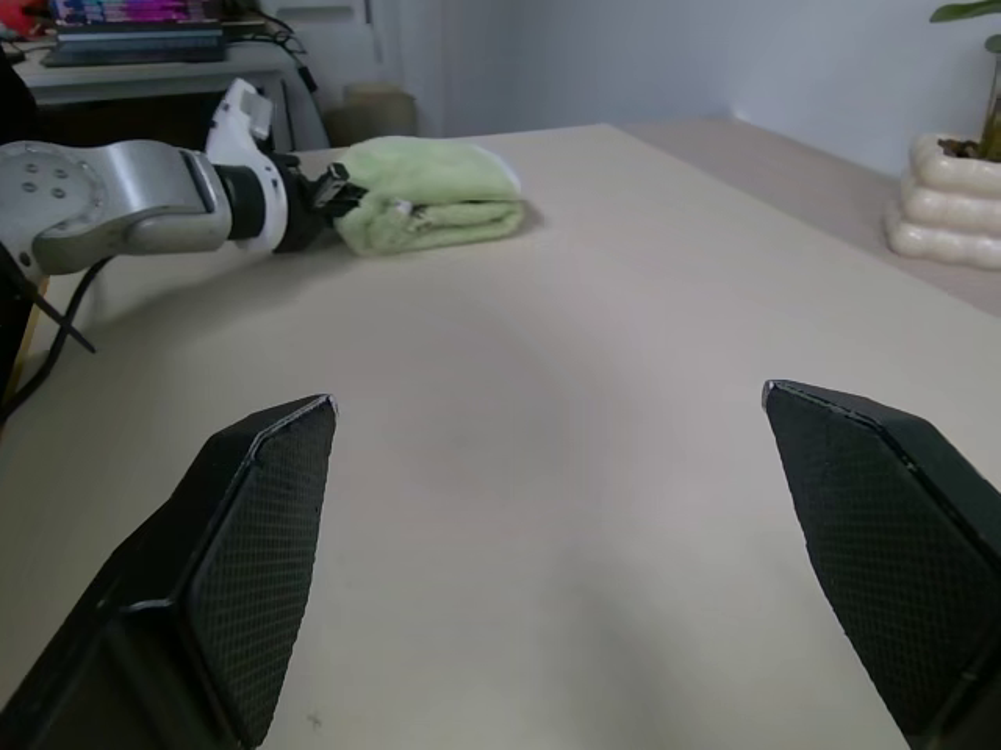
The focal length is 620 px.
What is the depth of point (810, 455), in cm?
8.7
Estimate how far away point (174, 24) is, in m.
1.24
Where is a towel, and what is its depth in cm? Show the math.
Position in the image: (440, 194)
Opposite edges: (361, 199), (516, 177)
Apparent size = √((516 − 361)² + (199 − 177)²) = 157 px
Real size ≈ 12.2 cm
Distance = focal length × real size ÷ apparent size = 620 × 12.2 ÷ 157 = 48.2 cm
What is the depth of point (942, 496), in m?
0.06
